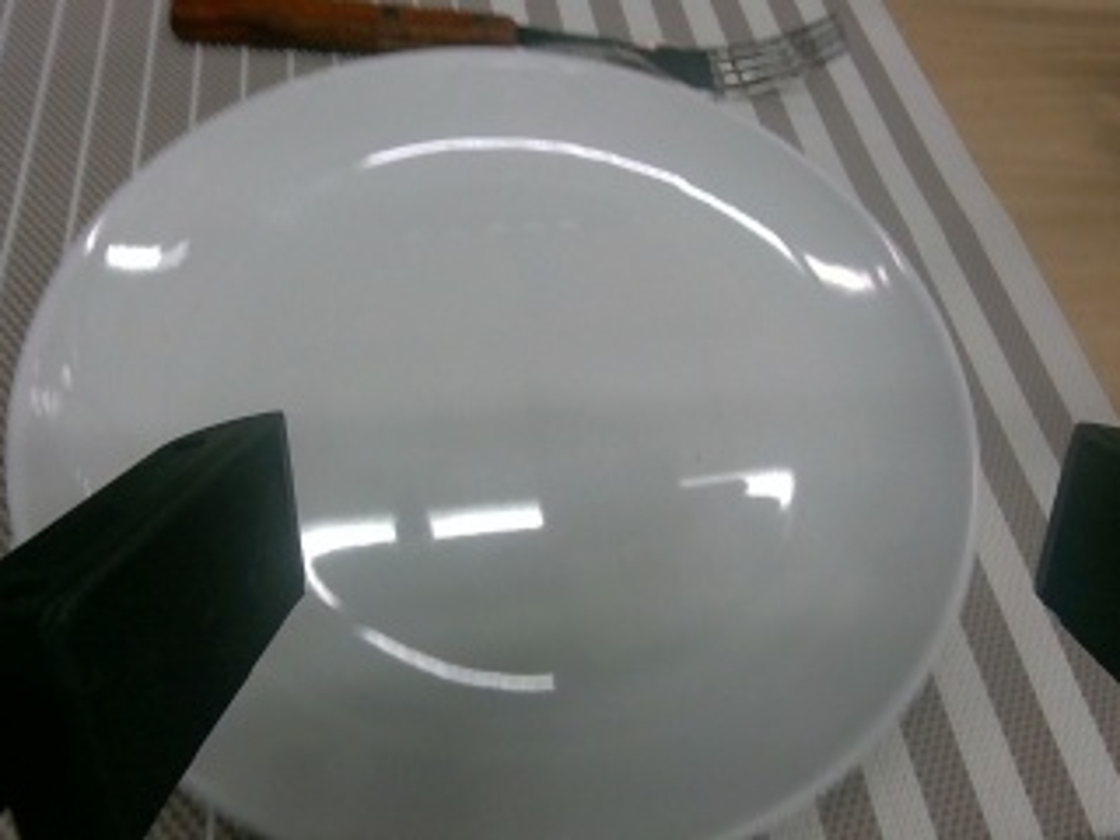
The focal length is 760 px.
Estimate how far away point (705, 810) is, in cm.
12.9
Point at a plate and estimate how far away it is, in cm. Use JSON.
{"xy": [523, 316], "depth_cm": 19.2}
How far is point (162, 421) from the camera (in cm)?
16.2
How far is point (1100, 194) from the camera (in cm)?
25.3
